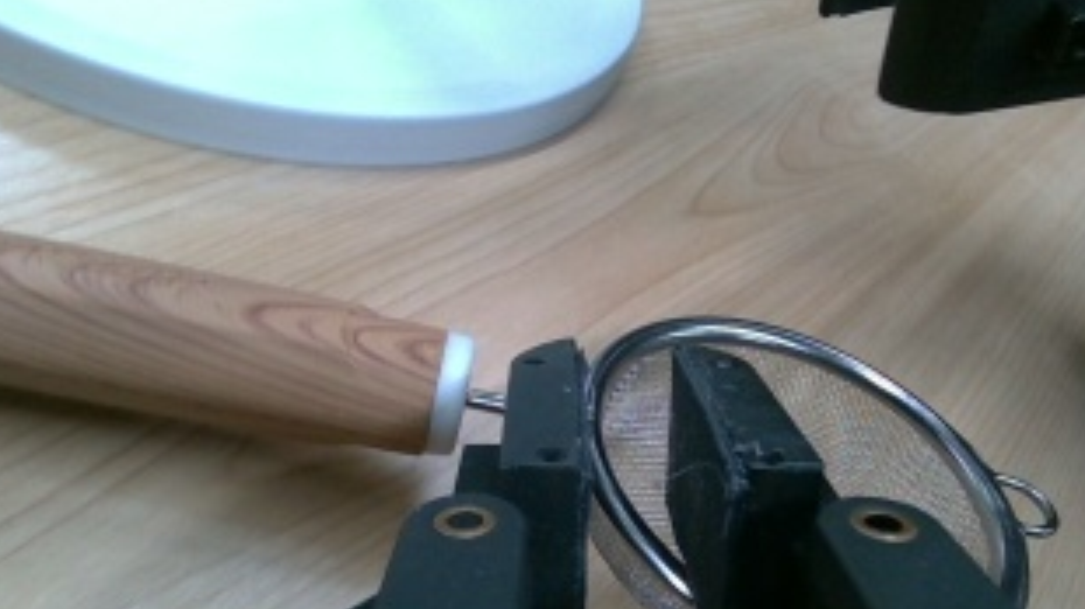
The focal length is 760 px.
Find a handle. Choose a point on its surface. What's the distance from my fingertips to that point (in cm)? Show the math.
Where the fingertips would meet: at (617, 409), depth ≈ 11.2 cm
Handle: at (127, 337), depth ≈ 9.7 cm
Forward = object depth - fingertip depth = 9.7 - 11.2 = -1.5 cm
Right of the fingertips ≈ -6.4 cm
Down from the fingertips ≈ -0.9 cm
Distance = √(forward² + right² + down²) = √((-1.5)² + (-6.4)² + (-0.9)²) = 6.6 cm
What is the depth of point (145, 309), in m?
0.098
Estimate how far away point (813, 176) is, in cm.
22.1
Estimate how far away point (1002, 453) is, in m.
0.179
